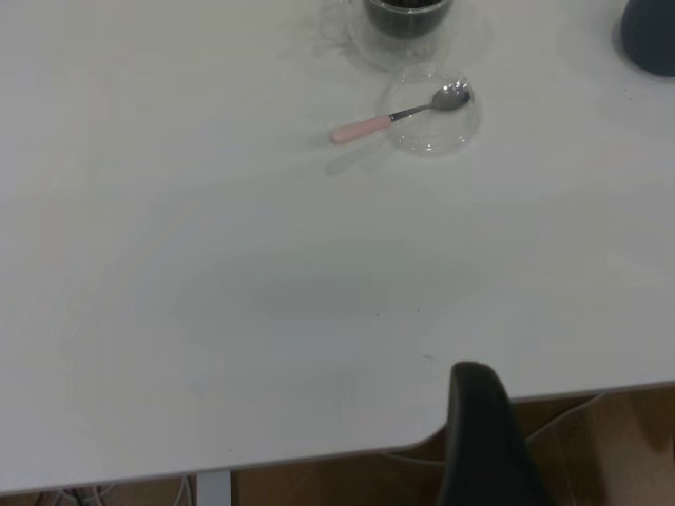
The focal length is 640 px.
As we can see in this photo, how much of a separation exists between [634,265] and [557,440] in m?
0.853

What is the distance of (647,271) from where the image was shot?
0.497 m

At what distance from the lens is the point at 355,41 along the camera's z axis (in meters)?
0.590

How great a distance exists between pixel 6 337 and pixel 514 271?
1.255 ft

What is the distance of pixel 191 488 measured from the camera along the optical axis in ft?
4.215

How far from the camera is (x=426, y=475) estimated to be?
4.081 ft

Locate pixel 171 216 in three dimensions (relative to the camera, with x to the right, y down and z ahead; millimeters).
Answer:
(-139, -35, 521)

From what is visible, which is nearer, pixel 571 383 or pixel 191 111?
pixel 571 383

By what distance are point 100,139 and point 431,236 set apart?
29.1 cm

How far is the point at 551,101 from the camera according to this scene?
561 mm

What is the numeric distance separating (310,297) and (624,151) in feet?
0.946

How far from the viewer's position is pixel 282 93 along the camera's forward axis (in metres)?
0.570

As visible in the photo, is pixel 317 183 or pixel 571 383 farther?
pixel 317 183

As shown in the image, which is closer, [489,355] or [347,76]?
[489,355]

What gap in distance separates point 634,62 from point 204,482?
3.385 ft

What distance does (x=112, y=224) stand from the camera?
0.518m

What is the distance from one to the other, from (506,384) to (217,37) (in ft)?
1.302

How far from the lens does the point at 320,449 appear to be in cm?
44.7

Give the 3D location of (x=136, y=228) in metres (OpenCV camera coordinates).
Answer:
(-0.166, -0.026, 0.517)

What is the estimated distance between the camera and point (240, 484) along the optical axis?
1.241m

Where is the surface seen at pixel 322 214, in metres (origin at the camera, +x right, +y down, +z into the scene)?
(-0.018, -0.037, 0.521)
